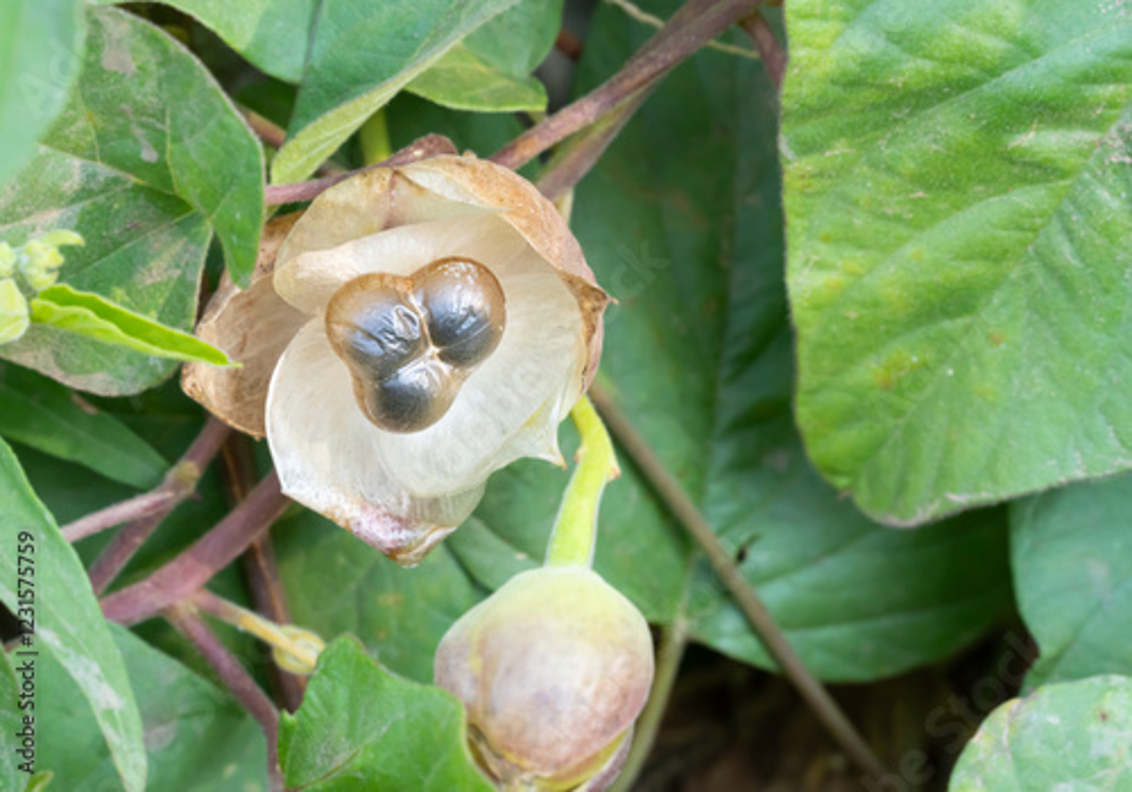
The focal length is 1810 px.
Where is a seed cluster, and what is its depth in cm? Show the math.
Pixel: (415, 338)
Opposite edges: (354, 392), (492, 274)
Size in the image = sqrt((492 - 354)^2 + (392 - 274)^2) = 182 px
Actual size ≈ 1.4 cm
Depth = focal length * actual size / size in the image = 1810 * 1.4 / 182 = 13.9 cm
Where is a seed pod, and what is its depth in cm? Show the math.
Pixel: (370, 360)
Opposite edges: (275, 460), (560, 216)
Size in the image = sqrt((560 - 275)^2 + (460 - 216)^2) = 375 px
Actual size ≈ 3.0 cm
Depth = focal length * actual size / size in the image = 1810 * 3.0 / 375 = 14.5 cm
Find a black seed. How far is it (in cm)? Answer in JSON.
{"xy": [460, 308], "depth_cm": 14.3}
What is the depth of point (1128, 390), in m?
0.16
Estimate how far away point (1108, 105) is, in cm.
15.0
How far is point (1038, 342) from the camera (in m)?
0.16
